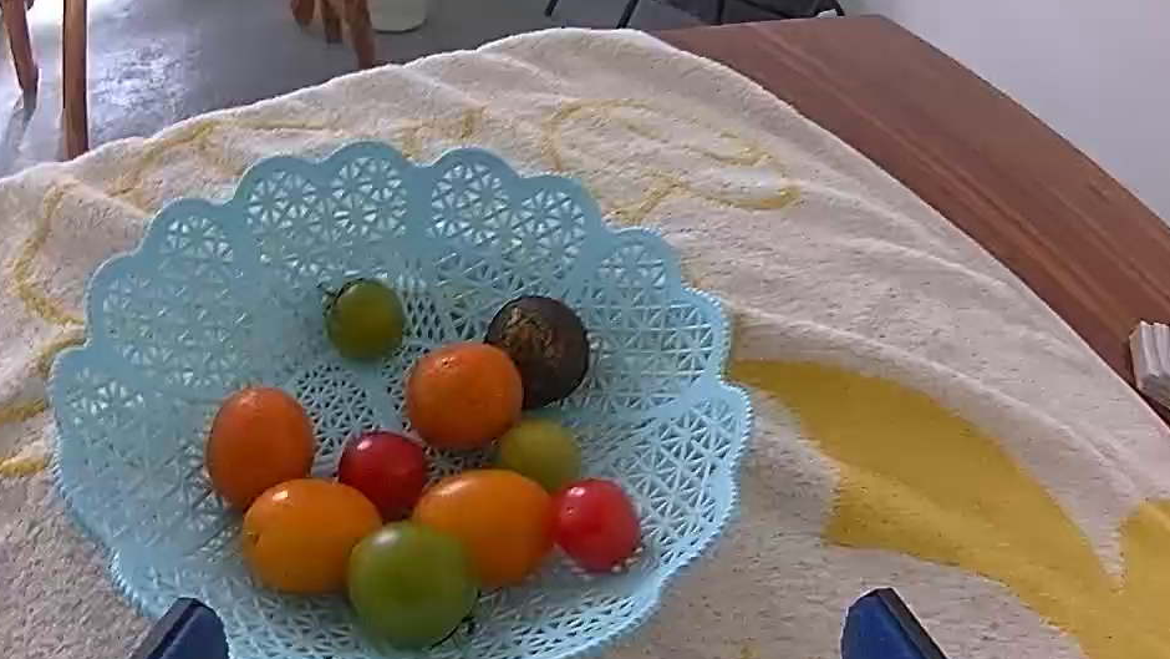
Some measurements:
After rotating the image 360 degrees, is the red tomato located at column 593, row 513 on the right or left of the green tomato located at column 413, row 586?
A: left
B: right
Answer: B
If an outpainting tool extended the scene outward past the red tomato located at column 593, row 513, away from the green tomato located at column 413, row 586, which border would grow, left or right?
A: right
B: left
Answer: A
